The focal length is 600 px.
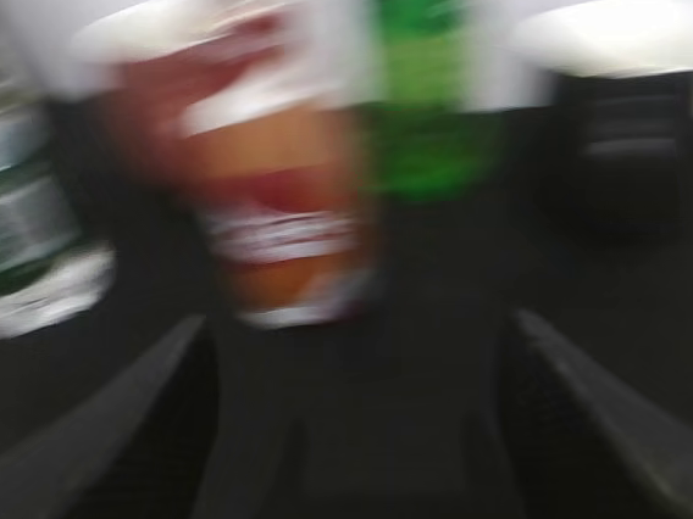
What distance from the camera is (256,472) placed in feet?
0.851

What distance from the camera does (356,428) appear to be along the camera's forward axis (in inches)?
10.51

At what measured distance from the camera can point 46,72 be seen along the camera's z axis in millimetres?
583

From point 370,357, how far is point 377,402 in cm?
2.6

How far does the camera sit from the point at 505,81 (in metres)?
0.457

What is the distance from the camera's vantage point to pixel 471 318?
11.90 inches

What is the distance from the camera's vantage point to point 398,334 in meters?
0.302

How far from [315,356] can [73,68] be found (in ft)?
1.419

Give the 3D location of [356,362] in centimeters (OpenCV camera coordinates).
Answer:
(0.5, 5.0, 29.4)

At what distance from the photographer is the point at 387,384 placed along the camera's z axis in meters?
0.282

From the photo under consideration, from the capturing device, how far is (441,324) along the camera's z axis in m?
0.303

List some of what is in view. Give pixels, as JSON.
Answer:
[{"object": "blurred coffee bottle", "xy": [283, 200]}]

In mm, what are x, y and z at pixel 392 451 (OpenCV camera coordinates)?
(19, 81, 256)
